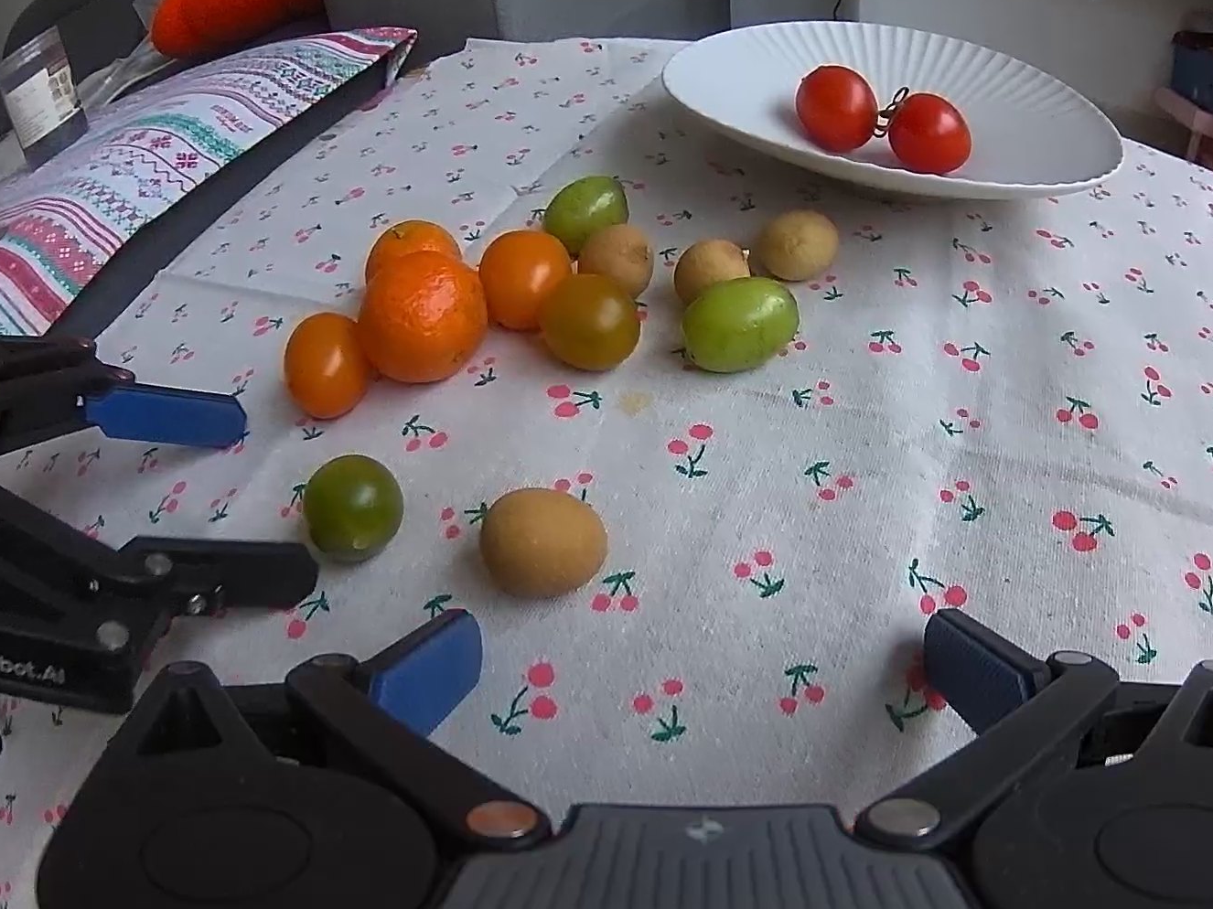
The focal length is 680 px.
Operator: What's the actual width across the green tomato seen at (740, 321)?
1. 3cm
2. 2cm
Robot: 1. 3cm
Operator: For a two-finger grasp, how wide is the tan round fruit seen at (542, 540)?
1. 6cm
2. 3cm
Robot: 2. 3cm
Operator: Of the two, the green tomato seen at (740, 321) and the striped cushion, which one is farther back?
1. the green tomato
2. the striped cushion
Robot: 2. the striped cushion
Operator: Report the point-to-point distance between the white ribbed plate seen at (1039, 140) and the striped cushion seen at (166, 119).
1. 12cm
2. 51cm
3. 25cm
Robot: 2. 51cm
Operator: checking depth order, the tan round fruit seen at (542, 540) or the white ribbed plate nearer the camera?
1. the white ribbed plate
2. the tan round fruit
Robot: 2. the tan round fruit
